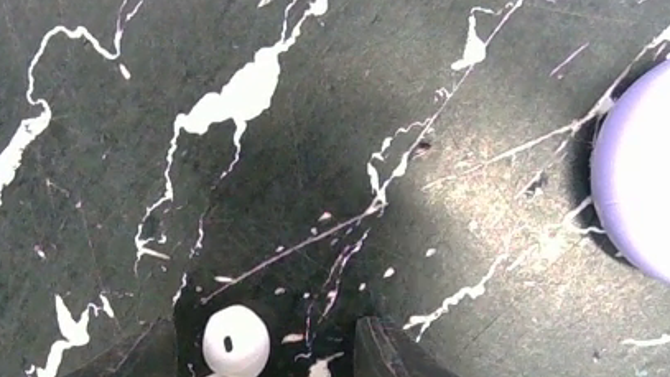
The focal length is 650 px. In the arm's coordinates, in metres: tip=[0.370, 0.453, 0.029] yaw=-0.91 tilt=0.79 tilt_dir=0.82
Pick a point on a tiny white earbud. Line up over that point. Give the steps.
Tiny white earbud: at (234, 336)
Spot straight below the gripper: (263, 329)
Error right in the image ≈ -0.006 m
Error up in the image ≈ -0.001 m
Image right, in the arm's axes = (cos(yaw), sin(yaw)) = (cos(-0.91), sin(-0.91)) = (0.614, -0.790)
Image up, in the arm's axes = (-sin(yaw), cos(yaw)) = (0.790, 0.614)
Move = error right × image right + error up × image up = -0.006 × (0.614, -0.790) + (-0.001) × (0.790, 0.614) = (-0.004, 0.004) m
Target = tip + move = (0.370, 0.453) + (-0.004, 0.004) = (0.366, 0.457) m
Distance to move = √((-0.004)² + 0.004²) = 0.006 m
Lined up to begin with (within 0.02 m)? 0.006 < 0.02, so yes
